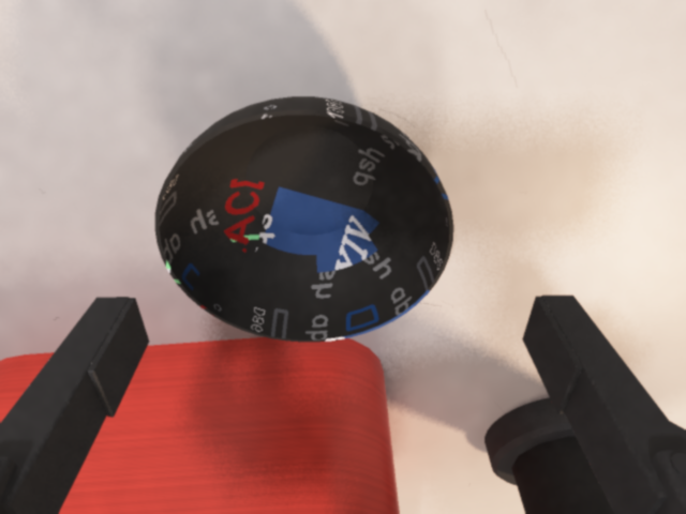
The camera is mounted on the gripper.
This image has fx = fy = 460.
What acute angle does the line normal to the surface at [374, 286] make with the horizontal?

roughly 24°

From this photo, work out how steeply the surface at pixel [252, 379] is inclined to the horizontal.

roughly 90°

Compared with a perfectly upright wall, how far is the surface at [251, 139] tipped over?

roughly 48°

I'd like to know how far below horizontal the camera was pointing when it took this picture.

roughly 49°

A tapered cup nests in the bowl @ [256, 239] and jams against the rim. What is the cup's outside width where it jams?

roughly 88 mm

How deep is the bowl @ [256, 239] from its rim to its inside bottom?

roughly 37 mm

